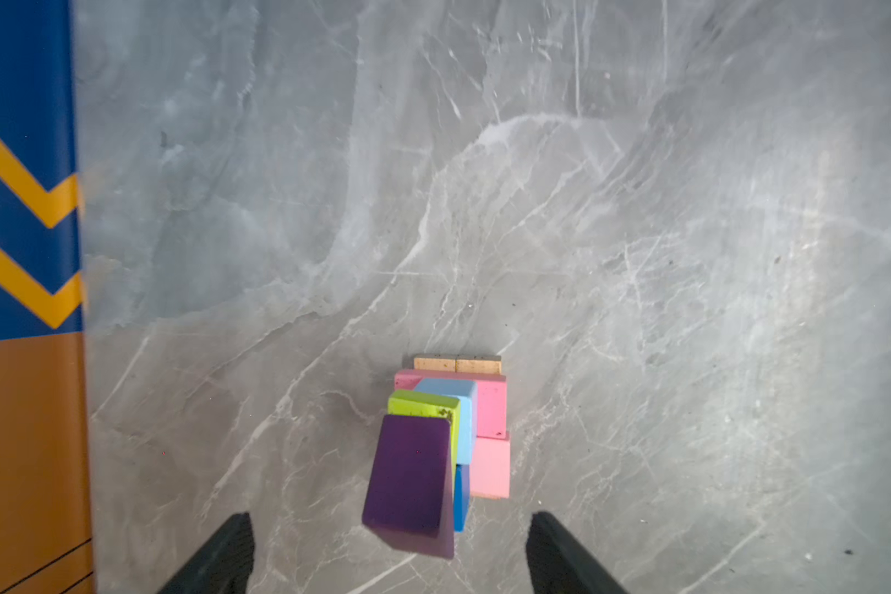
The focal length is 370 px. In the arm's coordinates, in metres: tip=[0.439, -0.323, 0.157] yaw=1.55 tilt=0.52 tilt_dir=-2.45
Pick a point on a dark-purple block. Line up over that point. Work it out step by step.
Dark-purple block: pixel (413, 471)
Spot straight below the gripper: (436, 452)
Error right in the picture ≈ -0.009 m
Error up in the picture ≈ -0.006 m
Picture right, in the arm's axes = (cos(yaw), sin(yaw)) = (cos(1.55), sin(1.55)) = (0.021, 1.000)
Picture up, in the arm's axes = (-sin(yaw), cos(yaw)) = (-1.000, 0.021)
Move = error right × picture right + error up × picture up = -0.009 × (0.021, 1.000) + (-0.006) × (-1.000, 0.021) = (0.006, -0.009) m
New position = tip + move = (0.439, -0.323) + (0.006, -0.009) = (0.445, -0.332) m
Distance to move = √(0.006² + (-0.009)²) = 0.011 m
Already lined up (within 0.02 m)? 0.011 < 0.02, so yes
